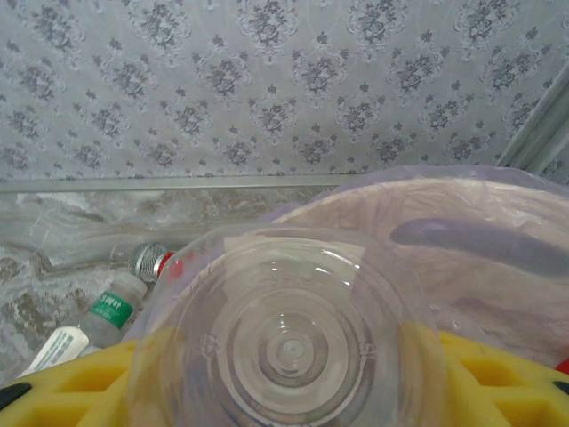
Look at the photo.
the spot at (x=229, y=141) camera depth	0.509 m
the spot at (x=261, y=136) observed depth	0.500 m
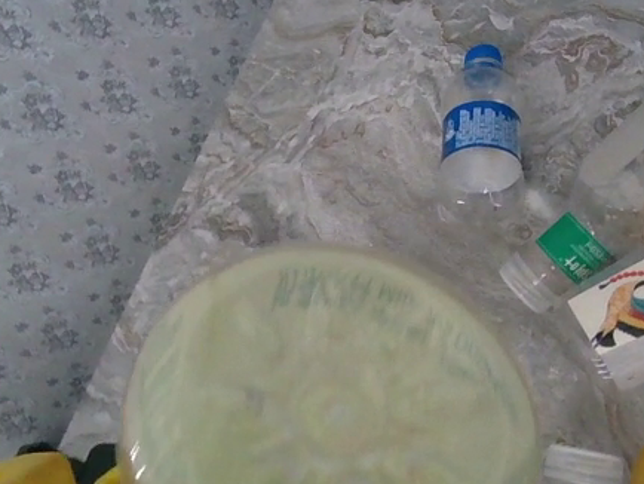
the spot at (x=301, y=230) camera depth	0.559 m
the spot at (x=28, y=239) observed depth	0.664 m
